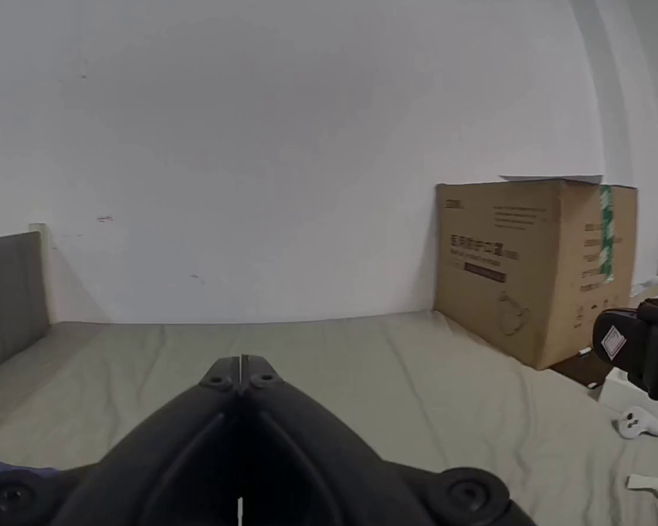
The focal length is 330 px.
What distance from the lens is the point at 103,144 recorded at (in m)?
0.92

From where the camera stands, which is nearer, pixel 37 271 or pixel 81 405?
pixel 81 405

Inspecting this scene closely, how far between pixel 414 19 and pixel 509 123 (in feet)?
2.03

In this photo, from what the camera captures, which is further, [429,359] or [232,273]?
[232,273]

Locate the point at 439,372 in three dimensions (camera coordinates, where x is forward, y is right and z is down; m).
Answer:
(0.843, 0.300, 0.287)

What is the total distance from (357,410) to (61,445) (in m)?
0.59

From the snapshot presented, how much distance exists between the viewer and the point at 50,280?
93.4 centimetres

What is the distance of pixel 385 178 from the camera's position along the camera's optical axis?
1.23 meters

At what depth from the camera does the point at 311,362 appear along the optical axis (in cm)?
89.4

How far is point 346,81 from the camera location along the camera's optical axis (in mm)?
1113

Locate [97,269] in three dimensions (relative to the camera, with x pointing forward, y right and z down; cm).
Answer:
(99.1, -81.3, 4.4)

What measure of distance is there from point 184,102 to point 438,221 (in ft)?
3.50

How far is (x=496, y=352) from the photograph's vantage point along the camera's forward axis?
37.03 inches

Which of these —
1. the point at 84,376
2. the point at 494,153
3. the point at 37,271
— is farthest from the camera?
the point at 494,153

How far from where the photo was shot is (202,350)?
0.91 m

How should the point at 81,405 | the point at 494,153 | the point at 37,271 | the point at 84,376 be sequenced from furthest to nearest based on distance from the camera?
1. the point at 494,153
2. the point at 37,271
3. the point at 84,376
4. the point at 81,405

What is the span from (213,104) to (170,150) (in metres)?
0.22

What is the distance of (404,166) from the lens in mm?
1239

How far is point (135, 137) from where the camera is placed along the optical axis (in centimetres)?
94.5

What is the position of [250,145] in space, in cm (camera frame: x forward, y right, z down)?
(106.6, -25.9, -40.2)

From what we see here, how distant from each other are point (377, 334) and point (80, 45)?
1512mm

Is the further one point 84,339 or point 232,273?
point 232,273

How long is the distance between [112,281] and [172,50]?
2.884ft
